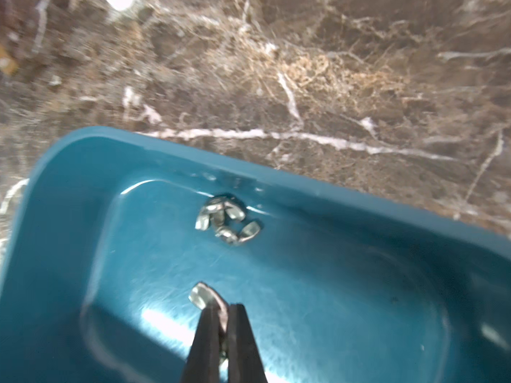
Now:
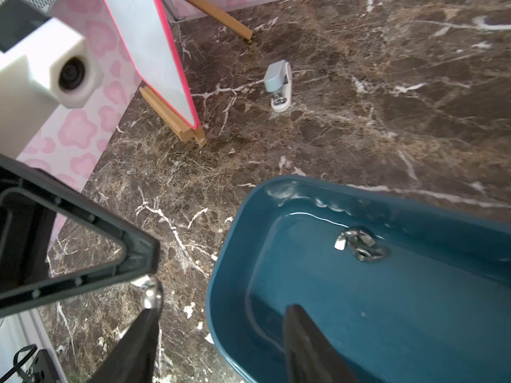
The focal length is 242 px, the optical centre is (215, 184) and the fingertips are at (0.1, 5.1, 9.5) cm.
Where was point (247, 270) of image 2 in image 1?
[83, 273]
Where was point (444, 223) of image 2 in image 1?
[319, 200]
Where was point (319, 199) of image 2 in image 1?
[162, 162]
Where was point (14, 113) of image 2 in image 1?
out of view
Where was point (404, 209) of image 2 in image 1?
[270, 183]
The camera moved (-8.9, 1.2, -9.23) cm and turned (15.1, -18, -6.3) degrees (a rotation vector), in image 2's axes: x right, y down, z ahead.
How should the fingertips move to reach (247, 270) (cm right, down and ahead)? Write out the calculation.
In image 1: (83, 273)
Lens distortion: small
Without the rotation = (83, 273) rotated by (-15.1, 18, 6.3) degrees = (148, 326)
Parallax in x = 148 − 247 = -99 px
Pixels from centre = 148 − 215 = -67 px
Depth = (focal length × move right − pixels from centre × move ahead) / parallax = (242 × (-8.9) − (-67) × (-9.23)) / (-99) = (-2153.8 − 618.41) / (-99) = -2772.21 / (-99) = 28.0 cm
Right of the camera ≈ 3.7 cm
Down from the camera ≈ 9.3 cm
Offset = (right, down, depth) − fingertips = (3.7, 9.3, 28.0) − (0.1, 5.1, 9.5) = (3.6, 4.2, 18.5) cm
Between the fingers? no
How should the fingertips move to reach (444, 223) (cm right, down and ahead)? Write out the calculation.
In image 1: (319, 200)
Lens distortion: small
Without the rotation = (319, 200) rotated by (-15.1, 18, 6.3) degrees = (433, 299)
Parallax in y = 299 − 223 = 76 px
Pixels from centre = 299 − 184 = 115 px
Depth = (focal length × move down − pixels from centre × move ahead) / parallax = (242 × 1.2 − 115 × (-9.23)) / 76 = (290.4 − (-1061.45)) / 76 = 1351.85 / 76 = 17.8 cm
Right of the camera ≈ 16.9 cm
Down from the camera ≈ 2.7 cm
Offset = (right, down, depth) − fingertips = (16.9, 2.7, 17.8) − (0.1, 5.1, 9.5) = (16.8, -2.4, 8.3) cm
Between the fingers? no
